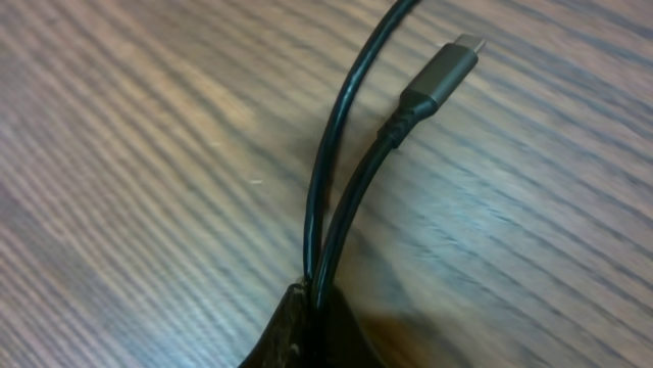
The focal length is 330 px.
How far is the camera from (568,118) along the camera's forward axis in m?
0.096

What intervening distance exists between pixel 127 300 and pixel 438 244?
0.325 feet

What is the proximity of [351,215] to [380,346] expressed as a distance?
0.040 m

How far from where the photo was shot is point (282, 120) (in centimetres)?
10.4

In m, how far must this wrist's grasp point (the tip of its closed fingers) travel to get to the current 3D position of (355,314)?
0.011

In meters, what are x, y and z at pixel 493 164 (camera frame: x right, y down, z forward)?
(0.050, -0.005, 0.097)

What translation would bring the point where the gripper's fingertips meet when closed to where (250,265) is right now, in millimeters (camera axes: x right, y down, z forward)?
(-22, -9, 7)

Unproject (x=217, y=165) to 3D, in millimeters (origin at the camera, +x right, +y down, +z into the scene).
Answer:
(-34, -5, 105)

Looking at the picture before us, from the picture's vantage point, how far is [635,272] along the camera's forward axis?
0.300ft

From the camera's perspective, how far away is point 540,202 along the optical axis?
3.74 inches

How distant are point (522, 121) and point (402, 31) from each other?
0.149 ft

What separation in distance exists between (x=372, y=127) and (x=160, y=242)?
7.6 cm

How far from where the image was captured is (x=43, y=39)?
115 millimetres

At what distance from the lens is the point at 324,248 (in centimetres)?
9.2

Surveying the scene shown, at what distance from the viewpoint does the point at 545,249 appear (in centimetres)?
9.4

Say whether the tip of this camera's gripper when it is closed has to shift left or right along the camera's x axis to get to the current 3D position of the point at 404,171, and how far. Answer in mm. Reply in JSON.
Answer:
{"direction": "right", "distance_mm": 25}

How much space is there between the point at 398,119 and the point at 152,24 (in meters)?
0.088

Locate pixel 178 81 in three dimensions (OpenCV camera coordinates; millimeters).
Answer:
(-48, -33, 109)

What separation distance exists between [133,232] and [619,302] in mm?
146

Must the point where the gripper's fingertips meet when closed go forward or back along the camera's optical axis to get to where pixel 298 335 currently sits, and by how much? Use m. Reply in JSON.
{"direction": "back", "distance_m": 0.029}

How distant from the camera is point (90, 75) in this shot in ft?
0.368

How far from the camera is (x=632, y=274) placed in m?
0.091
